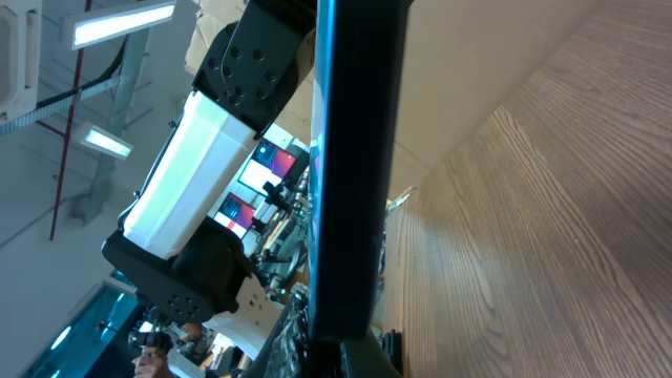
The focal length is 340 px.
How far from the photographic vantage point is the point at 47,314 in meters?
4.29

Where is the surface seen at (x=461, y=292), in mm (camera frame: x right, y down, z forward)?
(207, 169, 547)

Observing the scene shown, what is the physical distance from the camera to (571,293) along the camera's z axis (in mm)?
389

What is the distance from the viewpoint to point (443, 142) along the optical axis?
0.85 meters

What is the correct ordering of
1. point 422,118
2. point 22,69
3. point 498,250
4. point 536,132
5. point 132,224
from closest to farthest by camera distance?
1. point 132,224
2. point 498,250
3. point 536,132
4. point 422,118
5. point 22,69

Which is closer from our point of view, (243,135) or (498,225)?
(243,135)

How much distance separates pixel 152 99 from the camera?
4.38m

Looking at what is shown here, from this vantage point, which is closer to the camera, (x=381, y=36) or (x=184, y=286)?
(x=381, y=36)

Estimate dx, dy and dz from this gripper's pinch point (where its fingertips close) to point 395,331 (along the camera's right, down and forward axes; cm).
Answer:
(11.8, 23.7, 54.7)

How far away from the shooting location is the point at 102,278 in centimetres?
479.1

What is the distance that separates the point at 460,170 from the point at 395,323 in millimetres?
360

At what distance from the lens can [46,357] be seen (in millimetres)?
4188

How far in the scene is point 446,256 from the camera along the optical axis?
632mm

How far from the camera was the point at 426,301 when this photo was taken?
0.61m

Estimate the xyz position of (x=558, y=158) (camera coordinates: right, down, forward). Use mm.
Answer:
(350, -46, 525)

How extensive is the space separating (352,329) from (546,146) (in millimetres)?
615

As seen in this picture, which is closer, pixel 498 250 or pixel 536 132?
pixel 498 250

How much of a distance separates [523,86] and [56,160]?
16.791 ft

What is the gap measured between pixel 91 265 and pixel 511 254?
5.76 meters

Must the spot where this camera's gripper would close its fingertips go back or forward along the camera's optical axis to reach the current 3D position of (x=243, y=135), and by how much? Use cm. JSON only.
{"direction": "forward", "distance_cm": 14.8}

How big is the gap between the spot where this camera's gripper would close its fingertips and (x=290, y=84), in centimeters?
16.5

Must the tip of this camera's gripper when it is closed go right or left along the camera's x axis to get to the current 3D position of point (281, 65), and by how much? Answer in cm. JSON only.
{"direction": "left", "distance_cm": 3.1}

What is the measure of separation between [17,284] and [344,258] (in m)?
5.82

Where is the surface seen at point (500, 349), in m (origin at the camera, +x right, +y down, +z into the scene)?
(0.213, 0.205, 0.429)

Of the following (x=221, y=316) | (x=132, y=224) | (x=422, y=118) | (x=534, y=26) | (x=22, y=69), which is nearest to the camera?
(x=132, y=224)

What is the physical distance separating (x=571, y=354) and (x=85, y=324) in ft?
18.86

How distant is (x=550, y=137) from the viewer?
1.856 ft
